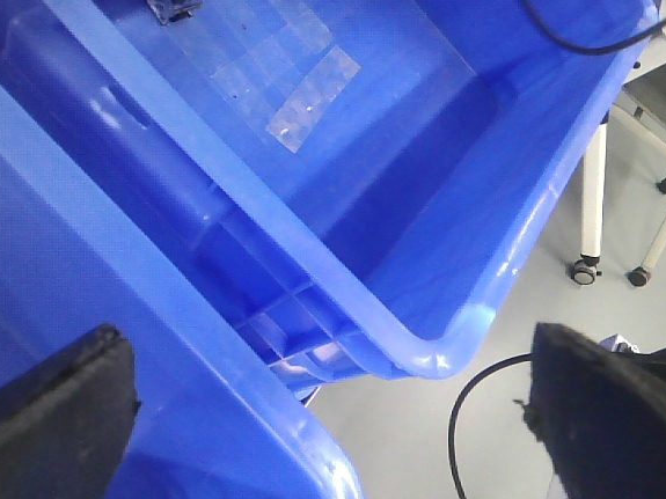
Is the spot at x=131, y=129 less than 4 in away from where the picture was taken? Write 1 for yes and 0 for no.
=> 0
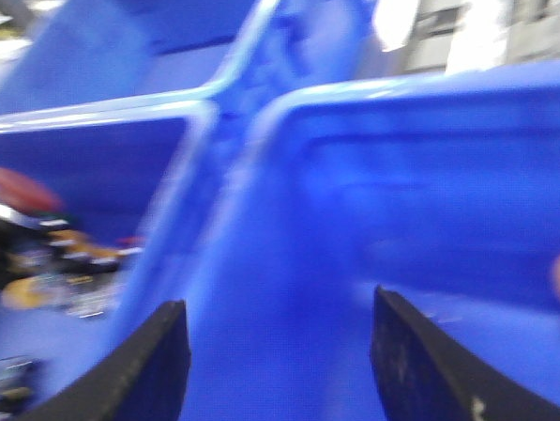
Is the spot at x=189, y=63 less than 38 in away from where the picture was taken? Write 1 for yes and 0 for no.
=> 1
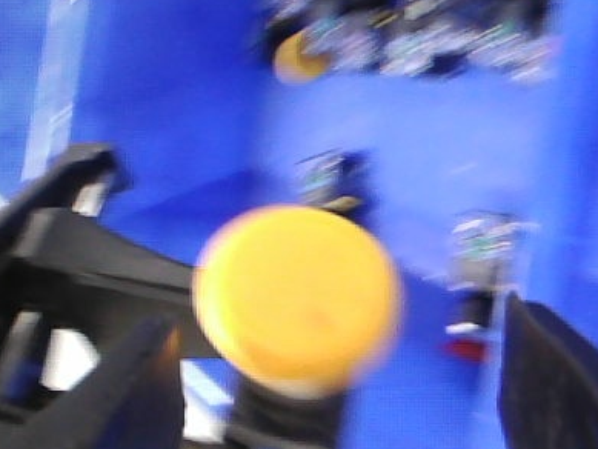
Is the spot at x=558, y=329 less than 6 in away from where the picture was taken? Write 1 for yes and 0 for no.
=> 1
